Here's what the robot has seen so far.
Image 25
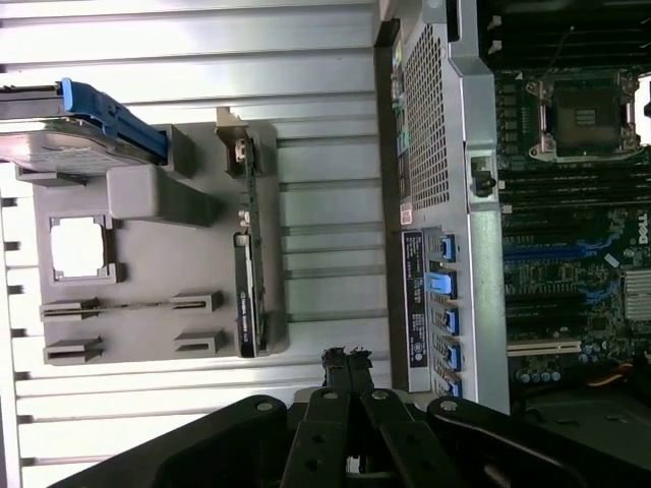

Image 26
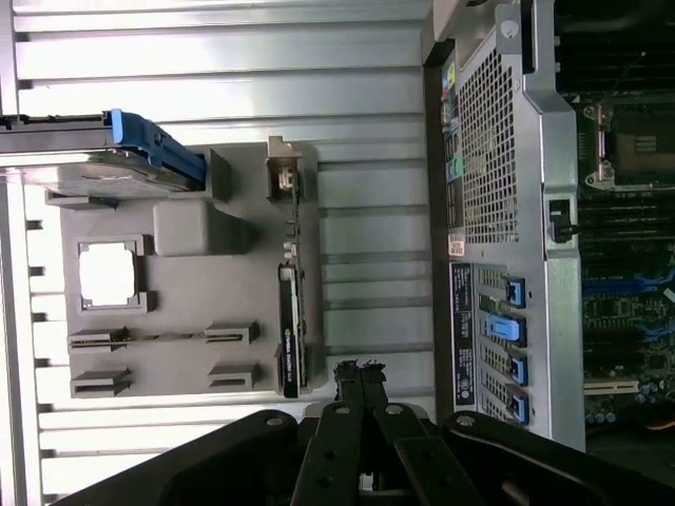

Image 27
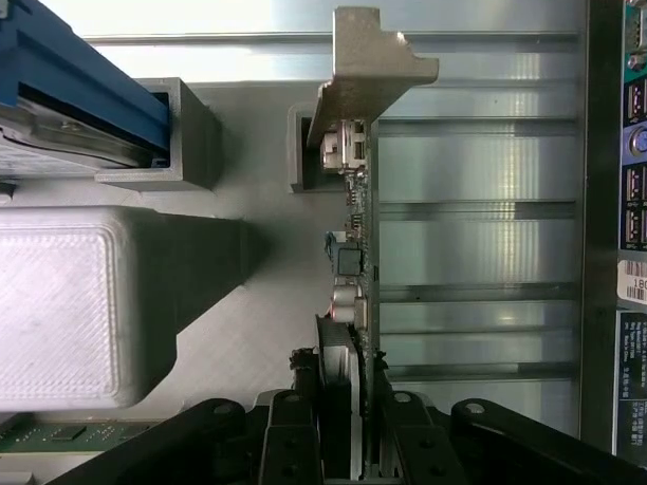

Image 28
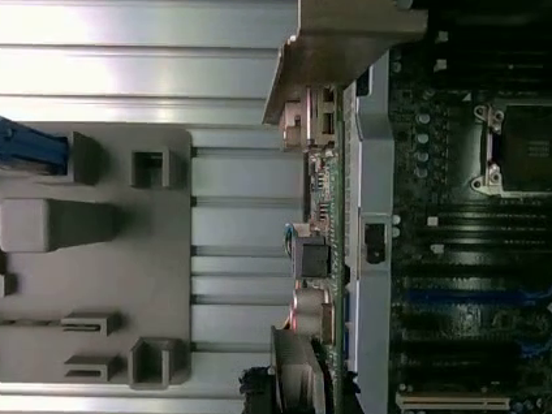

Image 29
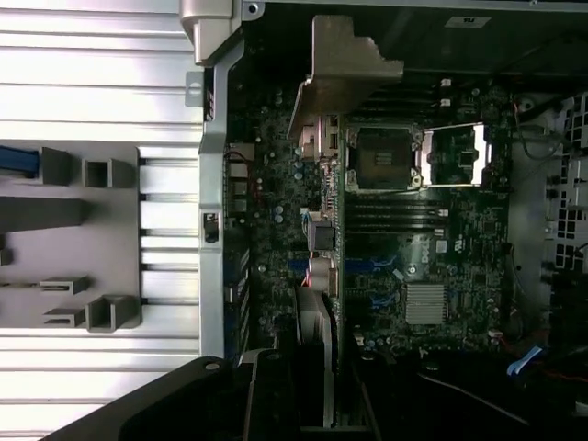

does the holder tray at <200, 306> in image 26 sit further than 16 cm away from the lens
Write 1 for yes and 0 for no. 1
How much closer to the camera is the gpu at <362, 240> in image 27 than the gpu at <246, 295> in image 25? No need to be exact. 15 cm
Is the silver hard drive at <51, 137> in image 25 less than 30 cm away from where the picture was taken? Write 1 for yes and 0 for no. 1
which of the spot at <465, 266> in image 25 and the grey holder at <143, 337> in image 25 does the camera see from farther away the grey holder at <143, 337> in image 25
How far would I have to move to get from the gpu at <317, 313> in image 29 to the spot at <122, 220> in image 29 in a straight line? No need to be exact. 34 cm
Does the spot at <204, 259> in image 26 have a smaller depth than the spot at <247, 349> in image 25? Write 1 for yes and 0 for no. 0
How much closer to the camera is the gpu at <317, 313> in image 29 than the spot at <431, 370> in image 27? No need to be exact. 7 cm
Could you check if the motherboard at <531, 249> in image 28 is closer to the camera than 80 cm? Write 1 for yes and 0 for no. 1
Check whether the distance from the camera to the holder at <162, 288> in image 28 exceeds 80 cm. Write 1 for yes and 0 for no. 0
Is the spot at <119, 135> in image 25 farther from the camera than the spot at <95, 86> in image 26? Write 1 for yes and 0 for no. 0
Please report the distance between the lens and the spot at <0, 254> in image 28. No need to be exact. 40 cm
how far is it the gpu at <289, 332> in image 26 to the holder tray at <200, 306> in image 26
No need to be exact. 11 cm
